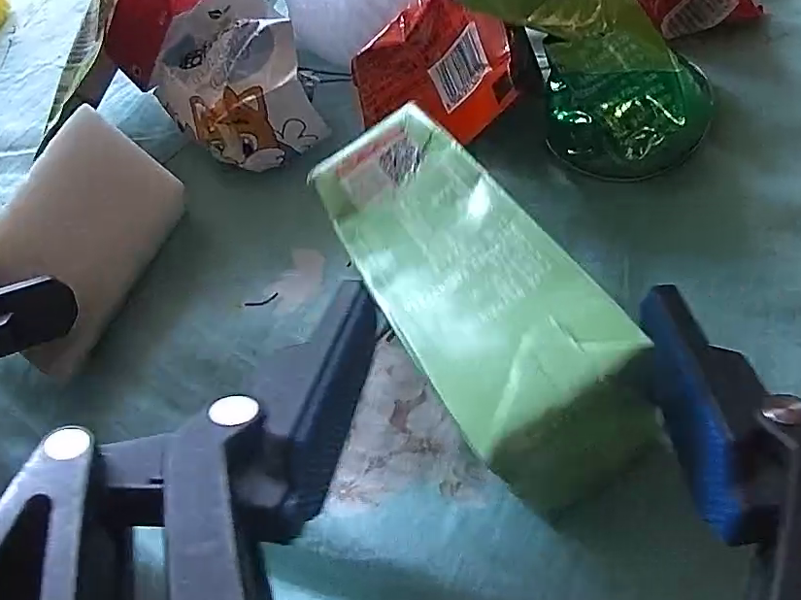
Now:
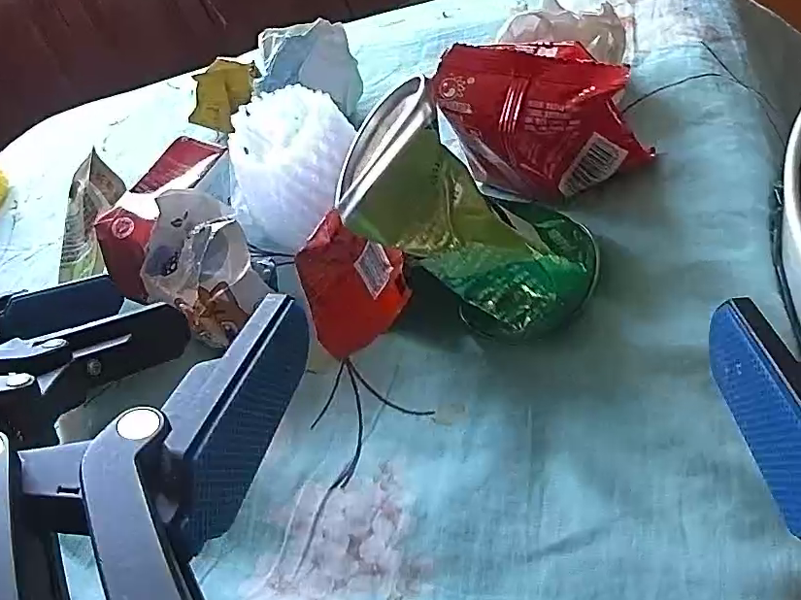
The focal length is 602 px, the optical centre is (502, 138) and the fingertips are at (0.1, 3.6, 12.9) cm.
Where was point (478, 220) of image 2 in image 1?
[627, 8]
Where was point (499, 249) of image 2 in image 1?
[644, 47]
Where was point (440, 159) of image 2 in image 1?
out of view
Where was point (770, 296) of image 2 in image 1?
out of view
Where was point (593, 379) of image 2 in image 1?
[708, 230]
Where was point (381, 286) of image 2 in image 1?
[464, 95]
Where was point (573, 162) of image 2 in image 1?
[681, 1]
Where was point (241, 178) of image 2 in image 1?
out of view
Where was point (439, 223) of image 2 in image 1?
out of view
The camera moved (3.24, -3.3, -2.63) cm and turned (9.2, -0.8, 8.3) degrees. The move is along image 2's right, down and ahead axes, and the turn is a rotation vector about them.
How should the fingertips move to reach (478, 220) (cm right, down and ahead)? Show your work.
Same point in image 1: (627, 8)
Lens distortion: small
Corrected for the turn = (627, 8) rotated by (-9.2, 0.8, -8.3) degrees = (620, 89)
Parallax in x = 620 − 478 = 142 px
Pixels from centre = 620 − 502 = 118 px
Depth = (focal length × move right − pixels from centre × move ahead) / parallax = (602 × 3.24 − 118 × (-2.63)) / 142 = (1950.48 − (-310.34)) / 142 = 2260.82 / 142 = 15.9 cm
Right of the camera = (x − centre x) × depth / focal length = (478 − 502) × 15.9 / 602 = -0.6 cm
Down from the camera = (y − centre y) × depth / focal length = (220 − 138) × 15.9 / 602 = 2.2 cm
Offset = (right, down, depth) − fingertips = (-0.6, 2.2, 15.9) − (0.1, 3.6, 12.9) = (-0.7, -1.4, 3.0) cm
Between the fingers? no
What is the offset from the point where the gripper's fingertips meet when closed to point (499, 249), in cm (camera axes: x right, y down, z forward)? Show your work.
Same point in image 1: (644, 47)
Lens distortion: small
Corrected for the turn = (644, 47) rotated by (-9.2, 0.8, -8.3) degrees = (643, 124)
Parallax in x = 643 − 499 = 144 px
Pixels from centre = 643 − 502 = 141 px
Depth = (focal length × move right − pixels from centre × move ahead) / parallax = (602 × 3.24 − 141 × (-2.63)) / 144 = (1950.48 − (-370.83)) / 144 = 2321.31 / 144 = 16.1 cm
Right of the camera = (x − centre x) × depth / focal length = (499 − 502) × 16.1 / 602 = -0.1 cm
Down from the camera = (y − centre y) × depth / focal length = (249 − 138) × 16.1 / 602 = 3.0 cm
Offset = (right, down, depth) − fingertips = (-0.1, 3.0, 16.1) − (0.1, 3.6, 12.9) = (-0.2, -0.6, 3.2) cm
Between the fingers? no
